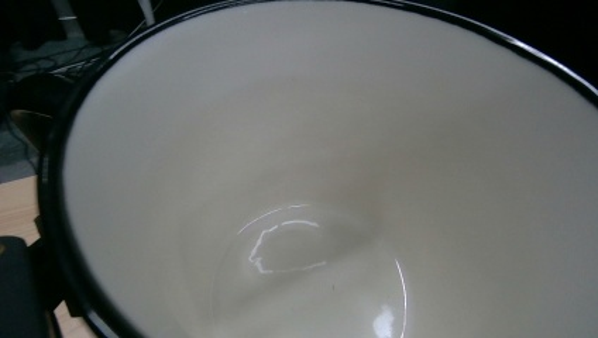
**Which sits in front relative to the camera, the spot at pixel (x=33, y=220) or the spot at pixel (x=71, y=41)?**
spot at pixel (x=33, y=220)

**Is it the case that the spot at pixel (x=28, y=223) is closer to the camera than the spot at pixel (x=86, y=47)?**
Yes

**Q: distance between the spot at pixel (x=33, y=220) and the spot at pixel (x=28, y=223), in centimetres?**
0.3

